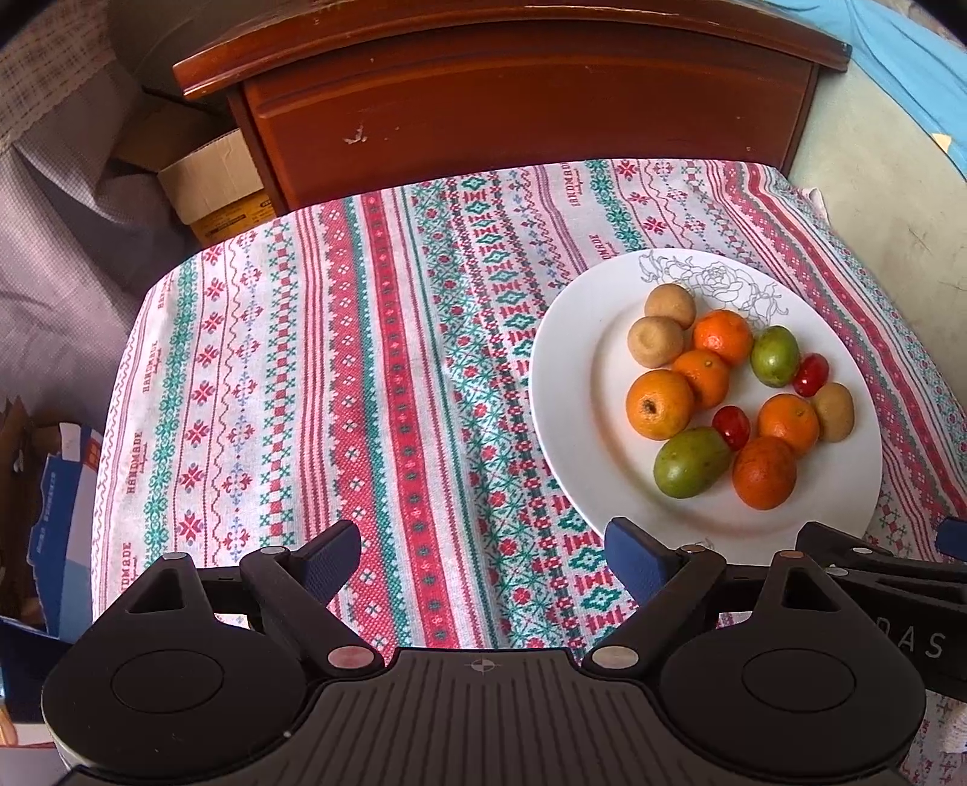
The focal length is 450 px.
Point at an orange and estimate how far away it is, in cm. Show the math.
Location: (659, 402)
Edges: (644, 373), (675, 434)
Span in the image = sqrt((675 - 644)^2 + (434 - 373)^2) = 68 px
Actual span ≈ 3.0 cm
Depth = focal length * actual span / span in the image = 450 * 3.0 / 68 = 19.9 cm
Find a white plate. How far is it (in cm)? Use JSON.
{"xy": [582, 367], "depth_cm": 21.9}
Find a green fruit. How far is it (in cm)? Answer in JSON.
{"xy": [693, 459], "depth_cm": 17.2}
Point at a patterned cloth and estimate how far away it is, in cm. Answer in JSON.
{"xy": [330, 364], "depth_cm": 24.3}
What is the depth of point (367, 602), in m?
0.18
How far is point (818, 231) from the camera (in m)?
0.27
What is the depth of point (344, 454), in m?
0.21
